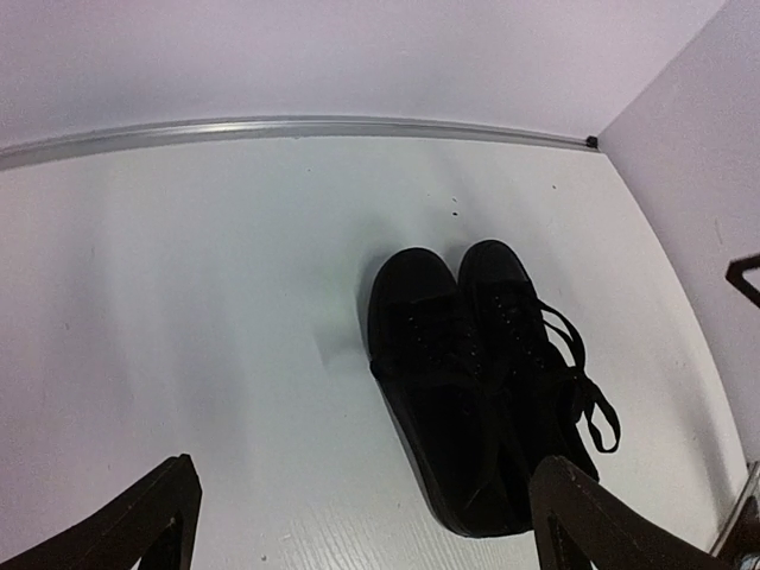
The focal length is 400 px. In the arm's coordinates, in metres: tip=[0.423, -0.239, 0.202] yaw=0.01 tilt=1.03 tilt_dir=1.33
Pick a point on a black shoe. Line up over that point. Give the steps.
Black shoe: pixel (425, 350)
Spot straight below the gripper: (264, 486)
Error right in the image ~ 0.106 m
Error up in the image ~ 0.104 m
Image right, in the arm's axes = (cos(yaw), sin(yaw)) = (cos(0.01), sin(0.01)) = (1.000, 0.010)
Image up, in the arm's axes = (-sin(yaw), cos(yaw)) = (-0.010, 1.000)
Move = error right * image right + error up * image up = 0.106 * (1.000, 0.010) + 0.104 * (-0.010, 1.000) = (0.105, 0.105) m
New position = tip + move = (0.423, -0.239) + (0.105, 0.105) = (0.528, -0.134) m
Length of the move = sqrt(0.105**2 + 0.105**2) = 0.148 m
Lined up before moving (within 0.02 m)? 0.148 >= 0.02, so no
